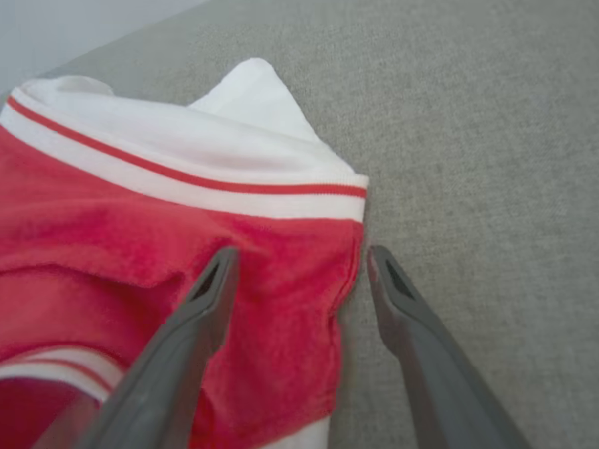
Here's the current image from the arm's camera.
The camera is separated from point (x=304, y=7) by 8 in.
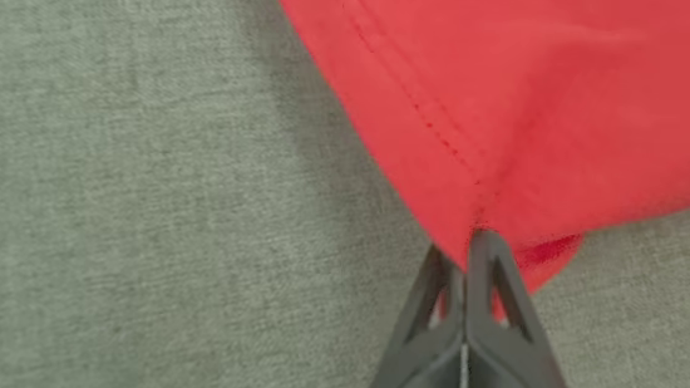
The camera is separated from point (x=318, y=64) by 5 in.
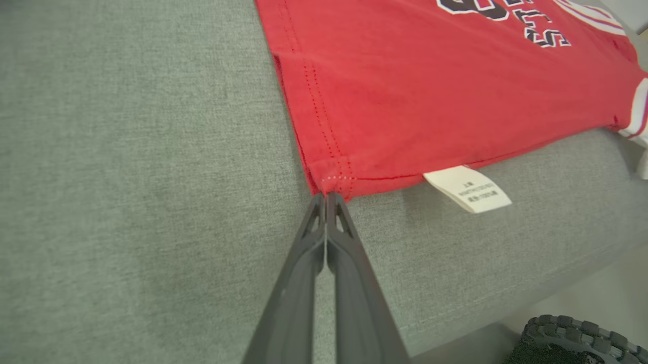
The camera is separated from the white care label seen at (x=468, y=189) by 5 in.
